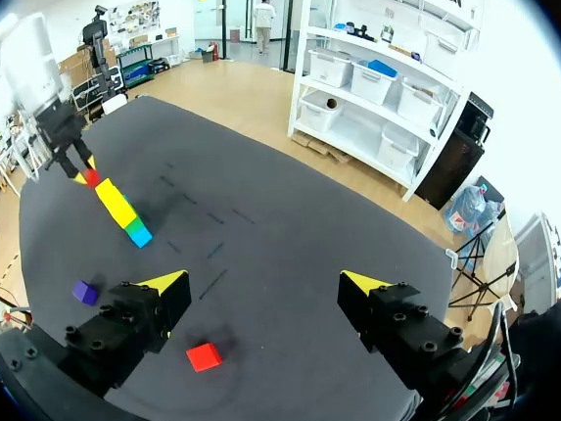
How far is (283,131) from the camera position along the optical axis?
1.72m

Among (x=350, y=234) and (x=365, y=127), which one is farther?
(x=365, y=127)

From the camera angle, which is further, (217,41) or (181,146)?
(217,41)

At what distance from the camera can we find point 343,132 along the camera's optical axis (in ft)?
4.96

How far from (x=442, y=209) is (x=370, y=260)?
1.59m

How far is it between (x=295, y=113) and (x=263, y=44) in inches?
106.76

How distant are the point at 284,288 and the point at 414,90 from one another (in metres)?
1.28

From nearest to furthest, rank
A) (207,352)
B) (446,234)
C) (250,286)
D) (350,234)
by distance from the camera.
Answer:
(207,352) < (250,286) < (350,234) < (446,234)

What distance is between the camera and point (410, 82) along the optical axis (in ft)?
3.48

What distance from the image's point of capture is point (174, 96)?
2057 millimetres

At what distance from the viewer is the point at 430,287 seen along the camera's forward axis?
0.923 feet

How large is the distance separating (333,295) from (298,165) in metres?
0.27

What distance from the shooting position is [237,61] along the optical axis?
3083mm

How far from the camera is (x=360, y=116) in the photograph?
159.2 cm

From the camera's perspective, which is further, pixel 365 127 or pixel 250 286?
pixel 365 127

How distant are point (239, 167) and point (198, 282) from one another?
0.790 feet

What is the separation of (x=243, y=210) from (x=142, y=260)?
0.19 metres

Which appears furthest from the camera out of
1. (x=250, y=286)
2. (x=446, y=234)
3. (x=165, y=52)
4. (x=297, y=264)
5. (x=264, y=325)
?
(x=165, y=52)

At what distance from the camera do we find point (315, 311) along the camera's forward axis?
0.849 ft

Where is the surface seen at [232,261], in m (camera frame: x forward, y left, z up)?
(0.293, 0.070, -0.076)

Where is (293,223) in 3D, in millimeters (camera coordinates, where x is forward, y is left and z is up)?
(343, -21, -22)

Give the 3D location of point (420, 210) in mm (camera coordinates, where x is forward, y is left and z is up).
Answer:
(1318, -1066, -15)

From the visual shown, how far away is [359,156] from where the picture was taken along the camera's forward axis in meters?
1.40
